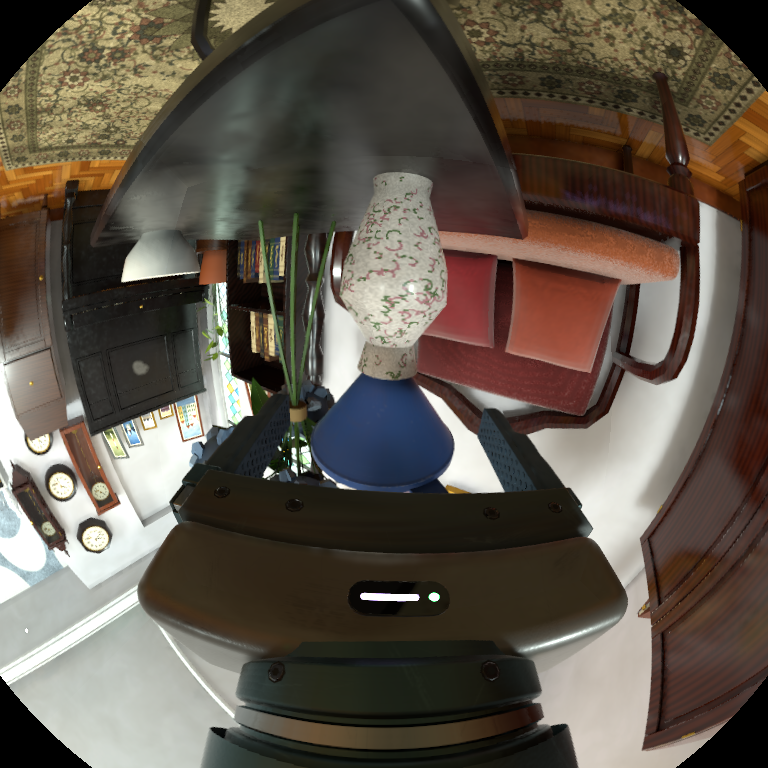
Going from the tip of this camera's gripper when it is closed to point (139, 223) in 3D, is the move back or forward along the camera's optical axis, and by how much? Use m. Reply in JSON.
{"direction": "forward", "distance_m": 0.032}

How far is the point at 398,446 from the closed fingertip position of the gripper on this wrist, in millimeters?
32

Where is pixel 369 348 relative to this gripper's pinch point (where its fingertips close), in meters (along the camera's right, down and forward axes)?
(-0.011, -0.042, 0.026)

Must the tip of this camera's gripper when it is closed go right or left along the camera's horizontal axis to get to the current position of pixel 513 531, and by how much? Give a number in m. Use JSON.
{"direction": "right", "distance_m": 0.031}

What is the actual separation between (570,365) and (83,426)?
266.6 cm

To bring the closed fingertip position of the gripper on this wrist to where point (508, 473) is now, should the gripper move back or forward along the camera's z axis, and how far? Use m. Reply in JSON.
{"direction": "back", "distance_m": 0.043}

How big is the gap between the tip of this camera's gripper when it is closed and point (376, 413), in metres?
0.026

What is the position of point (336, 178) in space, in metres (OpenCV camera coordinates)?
(-0.031, -0.134, 0.155)

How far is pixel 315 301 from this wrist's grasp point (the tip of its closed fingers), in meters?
0.234

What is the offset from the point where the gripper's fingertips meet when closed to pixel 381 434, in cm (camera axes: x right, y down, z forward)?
(-0.3, 1.4, 2.2)

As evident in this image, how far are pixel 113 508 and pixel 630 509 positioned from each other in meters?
3.436

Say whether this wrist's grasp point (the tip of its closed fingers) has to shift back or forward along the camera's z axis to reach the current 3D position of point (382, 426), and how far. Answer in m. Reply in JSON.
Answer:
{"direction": "forward", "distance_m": 0.023}

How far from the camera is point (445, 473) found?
128.0 cm

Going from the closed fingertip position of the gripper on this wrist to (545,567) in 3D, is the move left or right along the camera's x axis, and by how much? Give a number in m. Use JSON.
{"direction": "right", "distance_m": 0.035}

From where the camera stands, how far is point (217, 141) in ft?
0.271

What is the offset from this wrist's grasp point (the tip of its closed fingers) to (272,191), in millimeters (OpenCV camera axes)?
(-87, -166, 15)

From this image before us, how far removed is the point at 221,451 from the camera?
0.329 feet

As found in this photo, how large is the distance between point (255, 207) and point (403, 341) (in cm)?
20.2

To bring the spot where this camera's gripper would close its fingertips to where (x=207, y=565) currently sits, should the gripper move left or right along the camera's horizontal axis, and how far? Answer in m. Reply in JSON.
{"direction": "left", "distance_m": 0.037}

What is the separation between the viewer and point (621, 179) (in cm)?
29.3
